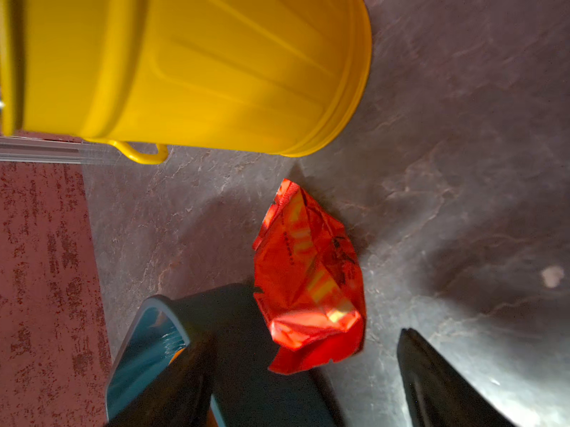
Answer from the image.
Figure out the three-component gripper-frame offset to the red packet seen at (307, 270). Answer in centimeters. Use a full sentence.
Expressed in the hand's own frame, the displacement to the red packet seen at (307, 270) is 0.1 cm right, 1.7 cm up and 2.3 cm forward.
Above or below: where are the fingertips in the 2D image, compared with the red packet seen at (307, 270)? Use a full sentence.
The fingertips appear below the red packet seen at (307, 270) in the 2D image.
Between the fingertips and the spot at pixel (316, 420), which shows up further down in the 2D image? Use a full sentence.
The spot at pixel (316, 420) is further down in the 2D image.
